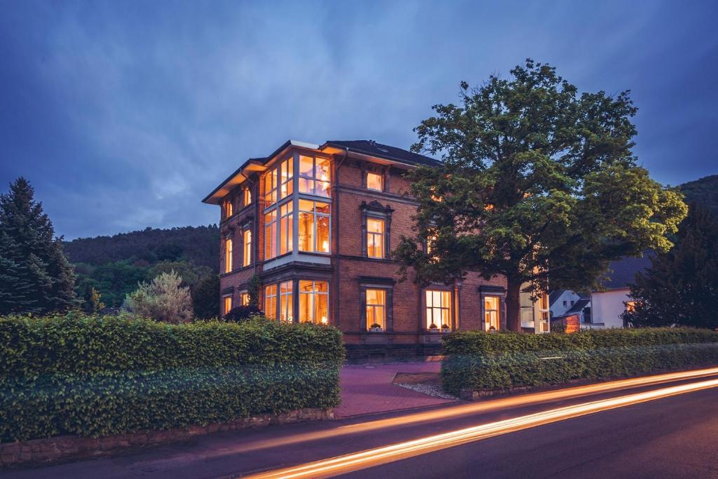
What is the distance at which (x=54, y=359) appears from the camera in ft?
27.8

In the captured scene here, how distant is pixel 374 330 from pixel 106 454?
1902 centimetres

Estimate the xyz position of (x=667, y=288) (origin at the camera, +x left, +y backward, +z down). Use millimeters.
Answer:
(-17254, -29531, 2748)

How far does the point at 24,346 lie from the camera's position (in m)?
8.20

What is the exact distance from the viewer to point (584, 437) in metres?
8.81

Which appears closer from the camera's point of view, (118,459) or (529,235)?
(118,459)

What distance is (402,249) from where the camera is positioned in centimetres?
2028

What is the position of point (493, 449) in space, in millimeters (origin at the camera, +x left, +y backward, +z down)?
(-2070, -8133, 3233)

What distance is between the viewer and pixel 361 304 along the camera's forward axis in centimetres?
2694

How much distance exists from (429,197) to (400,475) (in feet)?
43.5

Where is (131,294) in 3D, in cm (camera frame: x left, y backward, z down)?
(1653, -3831, 402)

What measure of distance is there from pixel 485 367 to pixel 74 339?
34.9 feet

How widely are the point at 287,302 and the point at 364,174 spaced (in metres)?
7.86

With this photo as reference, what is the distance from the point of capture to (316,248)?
26.5m

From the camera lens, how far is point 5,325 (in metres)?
8.18

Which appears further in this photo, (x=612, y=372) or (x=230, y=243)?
(x=230, y=243)

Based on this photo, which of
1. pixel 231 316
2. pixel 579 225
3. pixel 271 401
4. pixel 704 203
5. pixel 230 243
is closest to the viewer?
pixel 271 401

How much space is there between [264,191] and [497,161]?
50.3ft

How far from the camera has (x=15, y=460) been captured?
26.2ft

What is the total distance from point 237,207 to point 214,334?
77.6 ft

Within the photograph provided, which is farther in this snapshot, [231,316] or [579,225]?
[231,316]

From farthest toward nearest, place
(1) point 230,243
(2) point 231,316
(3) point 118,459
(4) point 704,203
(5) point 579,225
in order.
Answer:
1. (4) point 704,203
2. (1) point 230,243
3. (2) point 231,316
4. (5) point 579,225
5. (3) point 118,459

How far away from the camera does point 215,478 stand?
7008 millimetres
